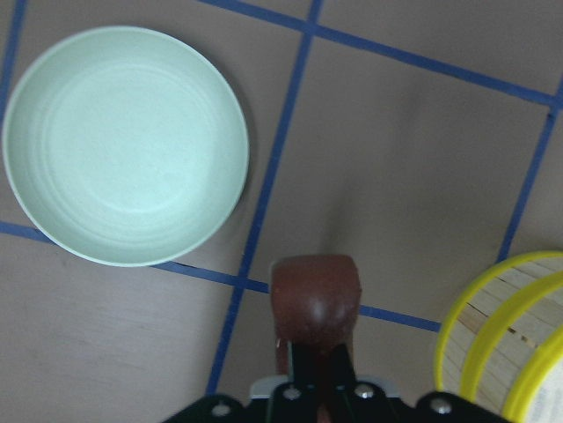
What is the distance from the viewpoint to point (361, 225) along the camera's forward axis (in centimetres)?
38.8

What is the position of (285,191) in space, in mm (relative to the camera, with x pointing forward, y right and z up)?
(379, 0, 18)

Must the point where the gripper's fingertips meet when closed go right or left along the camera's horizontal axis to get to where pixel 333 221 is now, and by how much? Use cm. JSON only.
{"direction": "right", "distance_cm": 3.4}

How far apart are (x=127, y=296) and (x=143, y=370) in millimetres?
76

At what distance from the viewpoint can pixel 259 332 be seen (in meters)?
0.40

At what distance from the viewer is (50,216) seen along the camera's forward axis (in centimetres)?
35.3

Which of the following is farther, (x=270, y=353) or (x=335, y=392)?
(x=270, y=353)

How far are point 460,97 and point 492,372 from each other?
239 millimetres

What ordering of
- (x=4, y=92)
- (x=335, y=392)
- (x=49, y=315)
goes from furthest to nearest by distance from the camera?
(x=49, y=315)
(x=4, y=92)
(x=335, y=392)

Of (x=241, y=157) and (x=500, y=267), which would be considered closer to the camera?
(x=241, y=157)

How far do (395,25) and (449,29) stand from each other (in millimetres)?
51

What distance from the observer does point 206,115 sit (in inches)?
14.17

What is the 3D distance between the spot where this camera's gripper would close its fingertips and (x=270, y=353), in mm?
254

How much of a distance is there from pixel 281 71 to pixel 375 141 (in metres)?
0.11

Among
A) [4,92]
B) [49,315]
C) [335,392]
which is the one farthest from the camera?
[49,315]

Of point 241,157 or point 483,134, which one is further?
point 483,134

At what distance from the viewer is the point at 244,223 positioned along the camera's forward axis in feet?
1.25

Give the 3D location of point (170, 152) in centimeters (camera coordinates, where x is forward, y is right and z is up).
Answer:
(36.5, -10.3, 5.2)

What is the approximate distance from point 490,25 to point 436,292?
9.99 inches

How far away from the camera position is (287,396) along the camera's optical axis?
11.2 cm

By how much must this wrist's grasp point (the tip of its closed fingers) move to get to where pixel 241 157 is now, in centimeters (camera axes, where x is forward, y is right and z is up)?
(19.4, -5.0, 10.5)

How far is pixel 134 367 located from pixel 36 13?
0.33 meters

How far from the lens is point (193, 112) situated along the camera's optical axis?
0.36m

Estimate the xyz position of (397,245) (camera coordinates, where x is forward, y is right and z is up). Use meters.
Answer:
(0.393, 0.108, -0.033)

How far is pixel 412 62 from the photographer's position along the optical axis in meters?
0.37

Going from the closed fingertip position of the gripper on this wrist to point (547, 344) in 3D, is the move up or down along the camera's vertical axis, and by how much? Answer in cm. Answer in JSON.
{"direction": "down", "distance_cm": 3.6}

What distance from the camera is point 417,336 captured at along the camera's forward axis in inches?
16.03
